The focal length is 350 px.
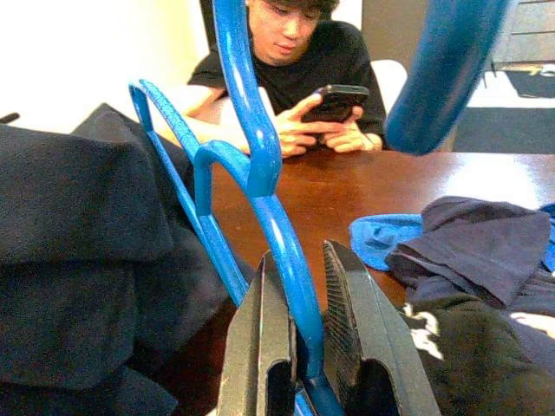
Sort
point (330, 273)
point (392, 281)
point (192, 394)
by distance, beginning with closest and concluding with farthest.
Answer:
1. point (330, 273)
2. point (192, 394)
3. point (392, 281)

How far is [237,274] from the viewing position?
0.455 feet

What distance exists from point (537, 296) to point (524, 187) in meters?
0.236

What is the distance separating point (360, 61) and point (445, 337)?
2.370 feet

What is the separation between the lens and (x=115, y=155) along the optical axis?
6.82 inches

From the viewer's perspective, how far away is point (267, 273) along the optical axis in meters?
0.088

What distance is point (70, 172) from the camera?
15.8 centimetres

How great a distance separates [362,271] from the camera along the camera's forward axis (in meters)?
0.087

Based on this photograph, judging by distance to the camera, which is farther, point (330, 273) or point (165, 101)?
point (165, 101)

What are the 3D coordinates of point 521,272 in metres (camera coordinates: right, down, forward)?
(0.201, 0.056, 0.286)

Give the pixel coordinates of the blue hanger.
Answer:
(261,185)

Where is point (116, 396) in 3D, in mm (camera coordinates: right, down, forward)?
(-101, 121, 221)

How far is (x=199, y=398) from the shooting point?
0.900 ft

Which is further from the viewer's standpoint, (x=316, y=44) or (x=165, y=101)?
(x=316, y=44)

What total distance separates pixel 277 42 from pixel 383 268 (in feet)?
1.695

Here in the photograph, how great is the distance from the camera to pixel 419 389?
6.1 cm

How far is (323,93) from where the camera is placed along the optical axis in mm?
511

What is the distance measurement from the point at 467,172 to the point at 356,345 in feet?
1.687
